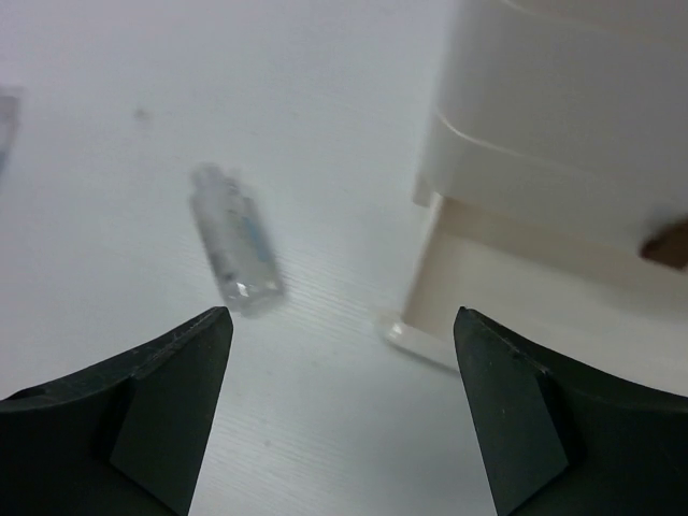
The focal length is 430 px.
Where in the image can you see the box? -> 559,151
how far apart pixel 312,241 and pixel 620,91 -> 240 millimetres.
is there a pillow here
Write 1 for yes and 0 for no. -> 0
